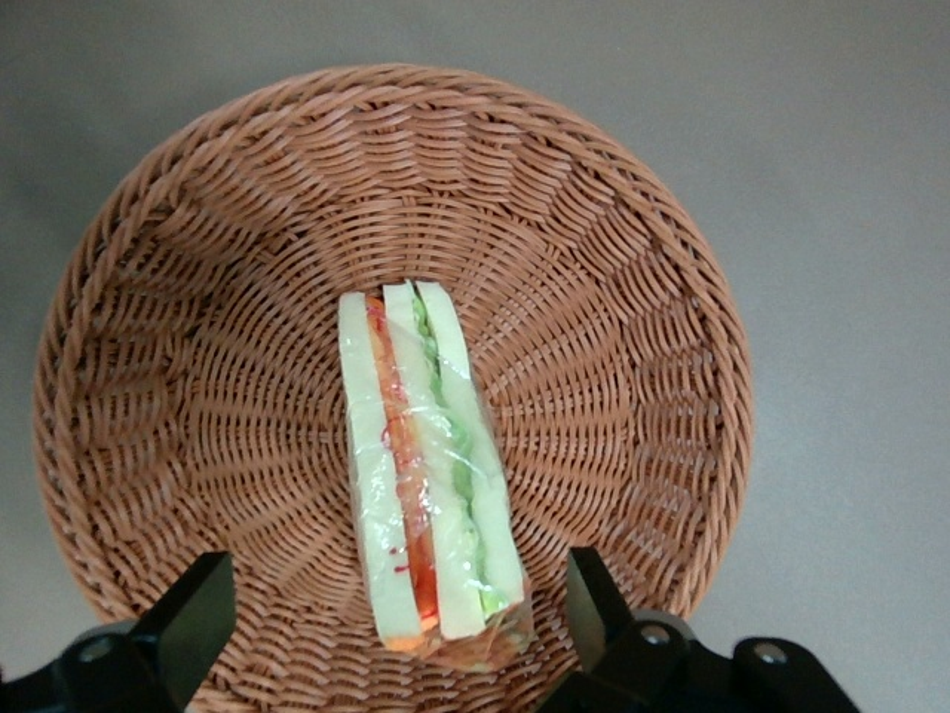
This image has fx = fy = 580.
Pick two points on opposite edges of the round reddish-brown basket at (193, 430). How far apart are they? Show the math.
True span ≈ 28.6 cm
Edges: (36, 388), (750, 388)
Apparent span = 750 - 36 = 714 px
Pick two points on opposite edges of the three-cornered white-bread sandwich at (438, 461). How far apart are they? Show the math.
True span ≈ 5.0 cm
Edges: (351, 479), (495, 450)
Apparent span = √((495 - 351)² + (479 - 450)²) = 147 px
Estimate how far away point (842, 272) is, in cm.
28.7
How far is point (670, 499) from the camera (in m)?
0.264
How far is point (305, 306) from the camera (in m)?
0.266
